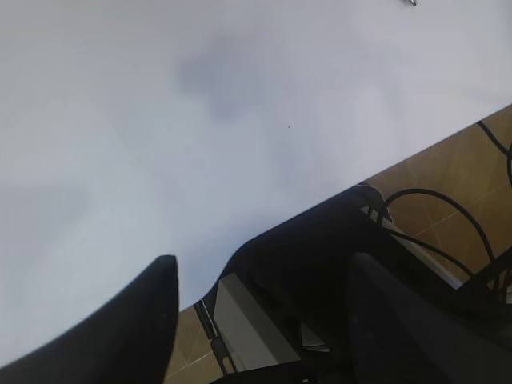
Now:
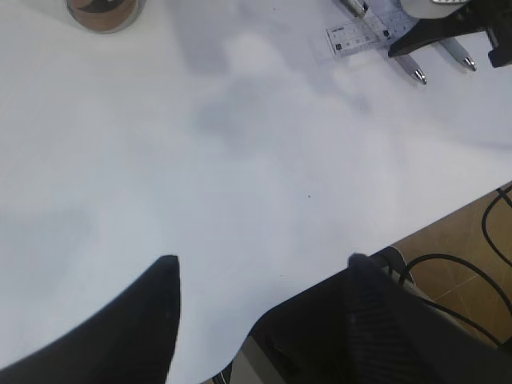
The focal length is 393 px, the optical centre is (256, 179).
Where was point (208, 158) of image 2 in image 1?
[180, 85]
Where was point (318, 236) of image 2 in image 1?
[298, 169]
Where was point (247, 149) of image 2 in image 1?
[223, 76]
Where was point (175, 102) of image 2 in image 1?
[141, 22]
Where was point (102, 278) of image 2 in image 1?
[71, 214]
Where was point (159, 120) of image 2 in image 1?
[124, 42]
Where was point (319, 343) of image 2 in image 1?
[299, 275]
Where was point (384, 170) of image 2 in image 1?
[368, 99]
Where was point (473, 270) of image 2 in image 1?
[450, 206]
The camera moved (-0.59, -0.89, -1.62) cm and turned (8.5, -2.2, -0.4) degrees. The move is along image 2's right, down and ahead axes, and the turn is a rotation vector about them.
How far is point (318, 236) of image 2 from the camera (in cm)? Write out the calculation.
Same point in image 1: (298, 169)
Lens distortion: small
Corrected for the turn = (298, 169) rotated by (-8.5, 2.2, 0.4) degrees = (314, 228)
Parallax in y = 228 - 236 = -8 px, too small to triangulate
Depth by eye: about 34.0 cm
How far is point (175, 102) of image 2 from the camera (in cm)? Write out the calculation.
Same point in image 1: (141, 22)
Lens distortion: small
Corrected for the turn = (141, 22) rotated by (-8.5, 2.2, 0.4) degrees = (163, 87)
Parallax in y = 87 - 102 = -15 px
Pixels from centre = 87 - 179 = -92 px
Depth = (focal length * move down - pixels from centre * move ahead) / parallax = (393 * (-0.89) - (-92) * (-1.62)) / (-15) = (-349.77 - 149.04) / (-15) = -498.81 / (-15) = 33.3 cm
